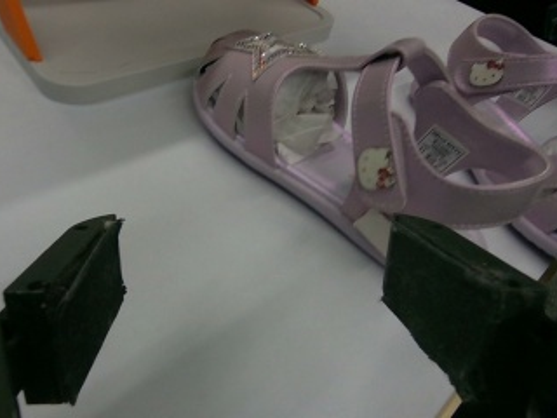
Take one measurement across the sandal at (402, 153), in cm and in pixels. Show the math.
Physical size ≈ 15.4 cm
Endpoints: (236, 32), (499, 224)
Size in the image = sqrt((499 - 236)^2 + (224 - 32)^2) = 326 px
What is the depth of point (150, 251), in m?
0.157
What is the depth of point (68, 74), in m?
0.207
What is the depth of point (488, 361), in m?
0.064
